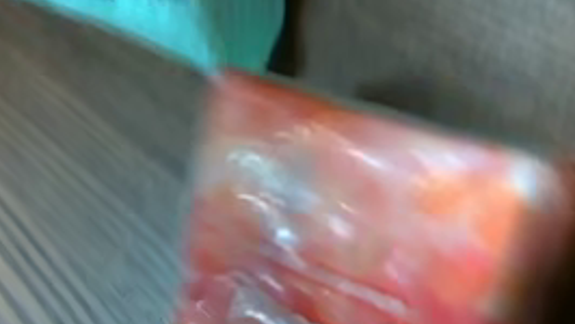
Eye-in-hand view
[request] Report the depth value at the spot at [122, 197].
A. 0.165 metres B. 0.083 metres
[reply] A
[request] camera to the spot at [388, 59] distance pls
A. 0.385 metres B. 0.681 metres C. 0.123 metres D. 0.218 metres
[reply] C
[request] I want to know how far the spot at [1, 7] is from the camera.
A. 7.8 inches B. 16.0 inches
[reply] A
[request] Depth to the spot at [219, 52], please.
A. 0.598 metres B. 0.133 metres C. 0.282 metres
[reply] B
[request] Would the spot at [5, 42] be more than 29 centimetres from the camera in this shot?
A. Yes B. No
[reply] B
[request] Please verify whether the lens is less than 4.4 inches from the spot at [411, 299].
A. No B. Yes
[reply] B
